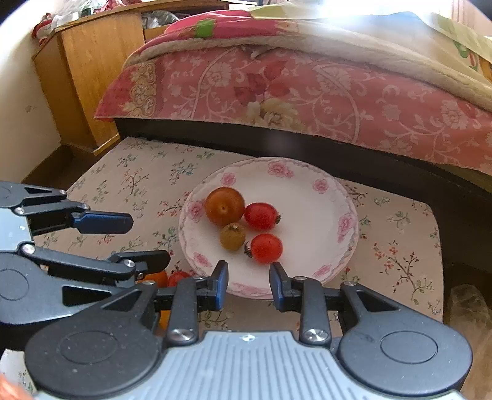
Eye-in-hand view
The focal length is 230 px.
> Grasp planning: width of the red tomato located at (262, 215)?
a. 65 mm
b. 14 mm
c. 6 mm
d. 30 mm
d
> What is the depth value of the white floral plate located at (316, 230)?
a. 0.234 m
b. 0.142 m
a
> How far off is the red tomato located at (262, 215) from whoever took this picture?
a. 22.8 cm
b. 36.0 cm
a
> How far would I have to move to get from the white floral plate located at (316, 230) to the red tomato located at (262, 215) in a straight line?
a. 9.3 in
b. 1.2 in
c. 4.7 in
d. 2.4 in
d
